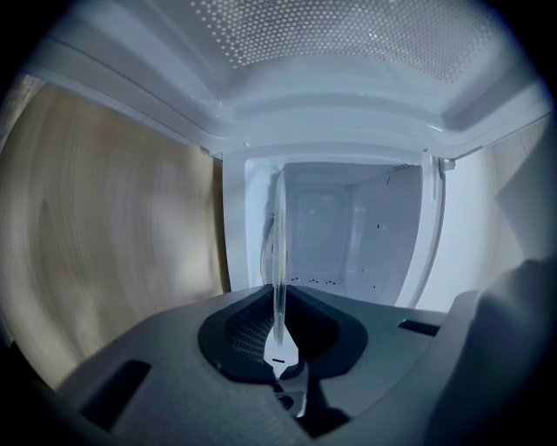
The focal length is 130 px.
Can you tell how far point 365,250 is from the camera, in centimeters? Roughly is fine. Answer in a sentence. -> Seen from the camera, point 365,250 lies at a depth of 26 centimeters.
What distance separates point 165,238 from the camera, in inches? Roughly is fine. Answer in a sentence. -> In this image, the depth of point 165,238 is roughly 4 inches.
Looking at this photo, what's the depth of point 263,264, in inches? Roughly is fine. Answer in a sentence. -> Point 263,264 appears at a camera distance of 9 inches.
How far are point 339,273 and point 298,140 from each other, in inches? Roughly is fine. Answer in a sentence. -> The segment joining point 339,273 and point 298,140 has a length of 15 inches.
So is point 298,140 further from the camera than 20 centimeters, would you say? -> no
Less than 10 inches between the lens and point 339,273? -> no
